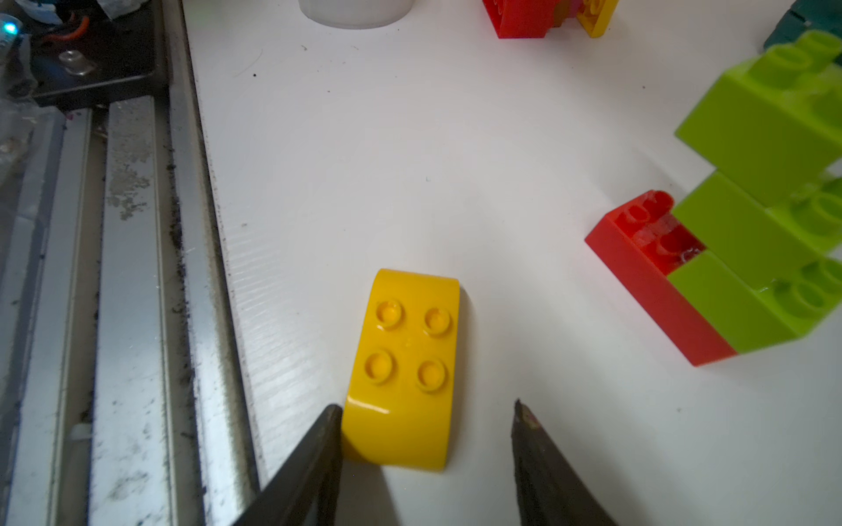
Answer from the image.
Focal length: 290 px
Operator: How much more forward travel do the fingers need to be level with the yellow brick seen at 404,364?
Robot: approx. 0.7cm
